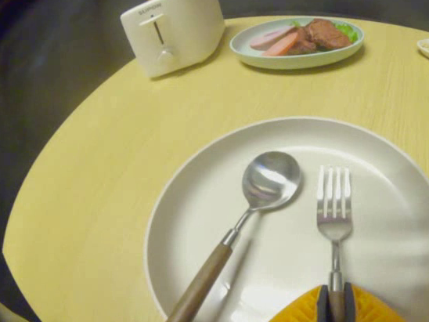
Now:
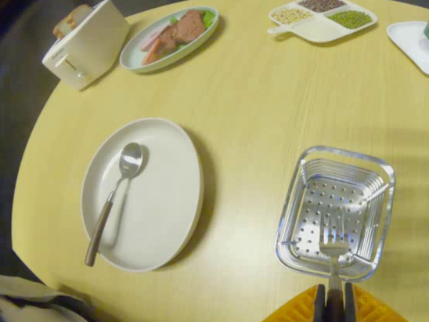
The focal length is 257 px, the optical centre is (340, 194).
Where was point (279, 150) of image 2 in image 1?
out of view
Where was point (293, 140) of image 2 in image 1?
out of view
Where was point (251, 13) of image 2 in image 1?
[391, 41]
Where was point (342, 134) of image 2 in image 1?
out of view
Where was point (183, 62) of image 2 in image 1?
[327, 70]
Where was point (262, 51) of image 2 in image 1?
out of view
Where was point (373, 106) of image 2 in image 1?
out of view
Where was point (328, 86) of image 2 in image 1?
out of view
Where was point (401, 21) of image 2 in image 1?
out of view
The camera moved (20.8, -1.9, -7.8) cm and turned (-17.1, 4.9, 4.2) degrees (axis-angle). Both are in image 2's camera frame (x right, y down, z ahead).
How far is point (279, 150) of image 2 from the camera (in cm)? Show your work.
In image 1: out of view, so can't triangulate
Depth ≈ 30.5 cm
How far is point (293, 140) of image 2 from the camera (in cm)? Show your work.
In image 1: out of view, so can't triangulate
Depth ≈ 30.8 cm
